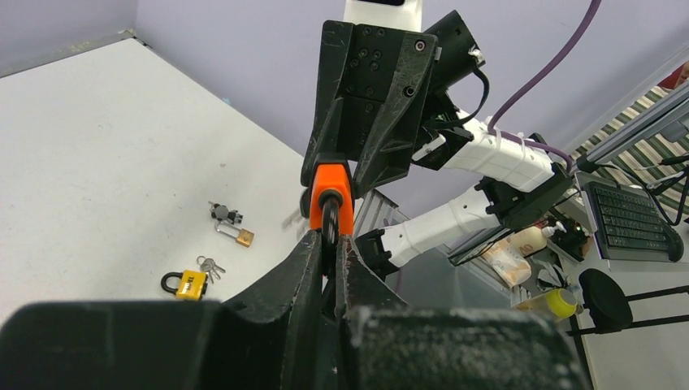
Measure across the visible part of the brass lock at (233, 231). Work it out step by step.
Actual size ≈ 7.4 cm
Endpoints: (216, 223), (252, 241)
Size in the image = √((252 − 216)² + (241 − 223)²) = 40 px
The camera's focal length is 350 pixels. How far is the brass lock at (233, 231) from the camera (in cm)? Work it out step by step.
Distance = focal length × actual size ÷ size in the image = 350 × 7.4 ÷ 40 = 64.8 cm
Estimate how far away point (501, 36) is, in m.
0.695
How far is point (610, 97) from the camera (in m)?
0.718
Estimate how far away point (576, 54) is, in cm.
68.6
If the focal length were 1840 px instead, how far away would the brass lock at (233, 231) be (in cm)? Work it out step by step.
Distance = focal length × actual size ÷ size in the image = 1840 × 7.4 ÷ 40 = 340.4 cm
